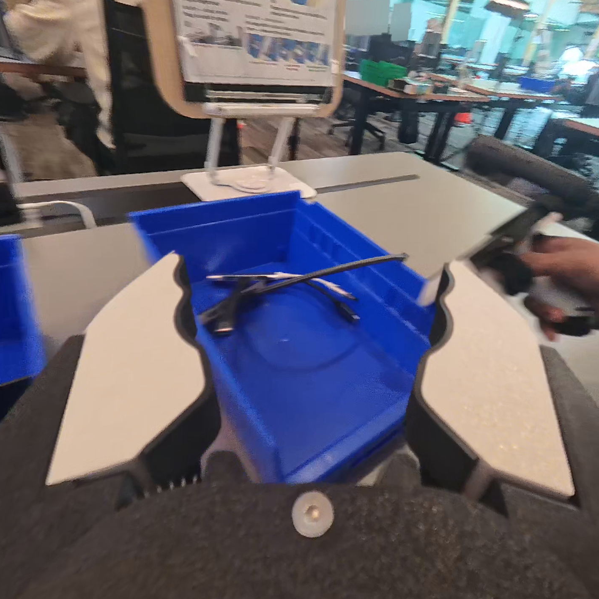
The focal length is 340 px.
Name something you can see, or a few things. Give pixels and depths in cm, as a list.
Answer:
- instruction sheet [257, 18]: 47.6 cm
- blue bin [305, 392]: 33.7 cm

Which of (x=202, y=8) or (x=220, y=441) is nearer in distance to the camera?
(x=220, y=441)

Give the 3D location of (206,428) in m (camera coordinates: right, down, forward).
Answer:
(-0.019, 0.026, 0.075)

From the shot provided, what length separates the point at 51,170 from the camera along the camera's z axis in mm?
2193

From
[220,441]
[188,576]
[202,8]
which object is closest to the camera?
[188,576]

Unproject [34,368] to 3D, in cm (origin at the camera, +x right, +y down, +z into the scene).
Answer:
(-15.3, 3.8, 21.0)

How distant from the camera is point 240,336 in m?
0.379

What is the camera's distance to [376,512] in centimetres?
5.1

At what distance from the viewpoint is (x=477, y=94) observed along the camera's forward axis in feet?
9.447

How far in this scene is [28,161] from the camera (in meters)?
2.242

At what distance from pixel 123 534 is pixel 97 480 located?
0.046 feet

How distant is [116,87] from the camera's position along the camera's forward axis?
105.5 centimetres

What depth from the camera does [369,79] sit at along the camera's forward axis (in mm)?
2414

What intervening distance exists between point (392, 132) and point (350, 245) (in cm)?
455.3

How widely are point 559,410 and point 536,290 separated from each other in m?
0.287

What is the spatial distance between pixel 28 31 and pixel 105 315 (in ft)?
4.993

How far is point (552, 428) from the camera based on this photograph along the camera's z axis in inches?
2.57

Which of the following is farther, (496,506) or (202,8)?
(202,8)
